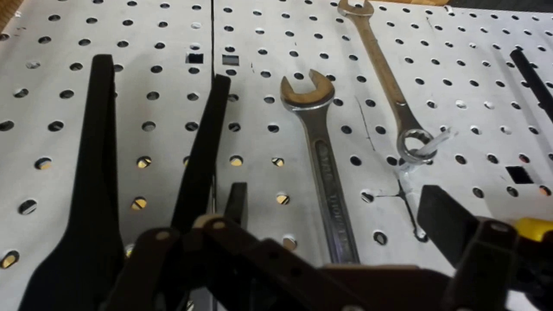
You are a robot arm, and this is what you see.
The range from the camera to the spot at pixel x=150, y=288 is 8 cm.
The range from the camera to the spot at pixel x=135, y=74 is 22 cm.
The range from the camera to the spot at pixel x=430, y=236 is 15 cm.
The range from the camera to the spot at pixel x=488, y=108 is 27 cm.
The range from the camera to the spot at pixel x=29, y=74 is 20 cm.
The range from the camera to the spot at pixel x=479, y=68 is 29 cm.
